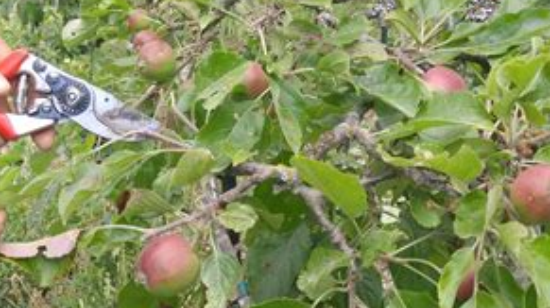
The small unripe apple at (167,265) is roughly 0.04 metres across.
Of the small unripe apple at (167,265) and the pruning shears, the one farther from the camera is the pruning shears.
